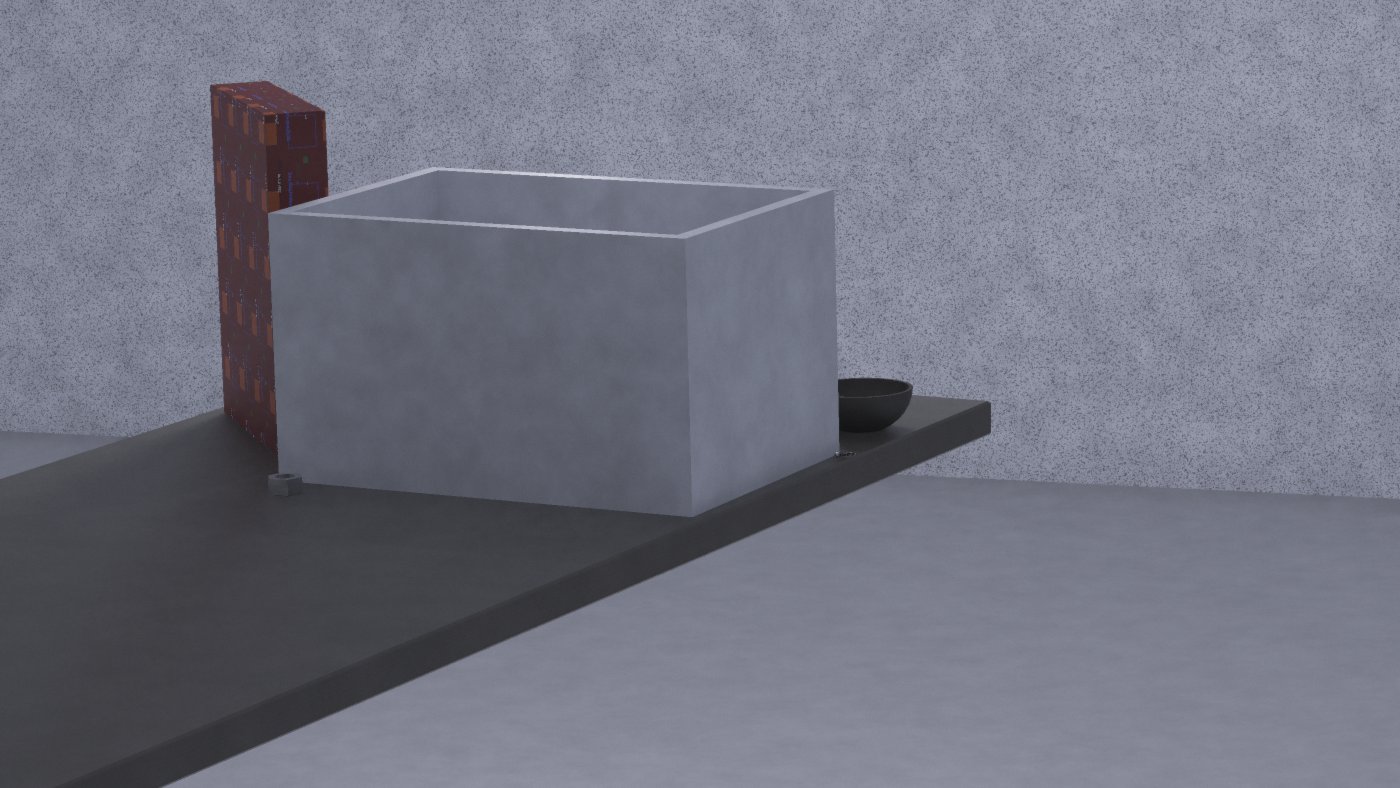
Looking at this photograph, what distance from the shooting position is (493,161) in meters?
7.69

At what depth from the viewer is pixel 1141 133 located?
734.8cm

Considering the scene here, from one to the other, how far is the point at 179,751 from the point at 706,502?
744mm

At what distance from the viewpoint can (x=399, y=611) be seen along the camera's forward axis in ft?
12.28

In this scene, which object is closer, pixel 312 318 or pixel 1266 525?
pixel 312 318

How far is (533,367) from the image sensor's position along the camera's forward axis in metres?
4.07

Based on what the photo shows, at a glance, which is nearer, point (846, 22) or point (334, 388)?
point (334, 388)

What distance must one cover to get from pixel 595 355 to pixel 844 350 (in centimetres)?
353.0

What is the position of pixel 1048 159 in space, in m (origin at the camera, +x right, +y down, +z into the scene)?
(0.499, -0.336, 7.401)

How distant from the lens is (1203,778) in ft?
19.34

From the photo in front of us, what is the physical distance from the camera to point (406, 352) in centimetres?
412.5

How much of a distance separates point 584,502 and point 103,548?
1.255 feet

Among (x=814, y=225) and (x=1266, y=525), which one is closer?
(x=814, y=225)

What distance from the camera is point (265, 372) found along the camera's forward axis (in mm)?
4317

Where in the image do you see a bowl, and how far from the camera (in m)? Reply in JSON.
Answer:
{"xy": [871, 403], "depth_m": 4.307}

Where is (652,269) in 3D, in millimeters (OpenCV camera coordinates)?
(-37, -96, 4006)

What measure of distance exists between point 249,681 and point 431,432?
608 millimetres

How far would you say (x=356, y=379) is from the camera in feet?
13.62
